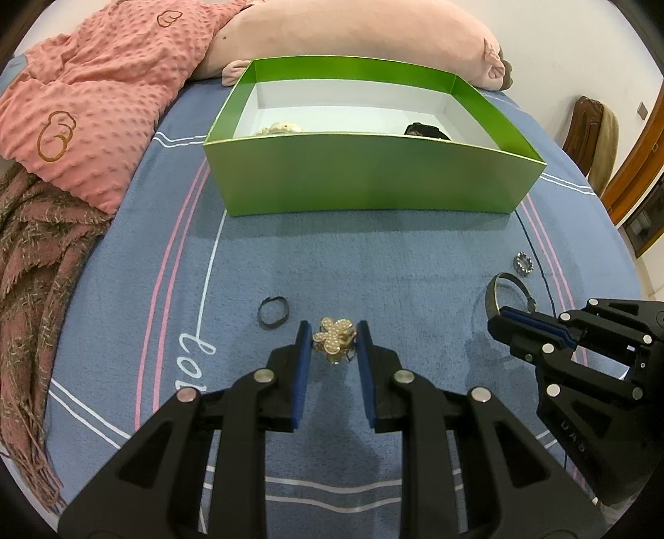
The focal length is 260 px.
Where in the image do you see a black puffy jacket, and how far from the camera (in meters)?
Not in view
Point to the green box, then give the depth in meters.
(x=365, y=174), 0.167 metres
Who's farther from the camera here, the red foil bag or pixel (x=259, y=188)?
Not in the image
Can you see the pearl brooch? (Y/N)
Y
Depth reading at pixel (x=242, y=374)?
0.135 metres
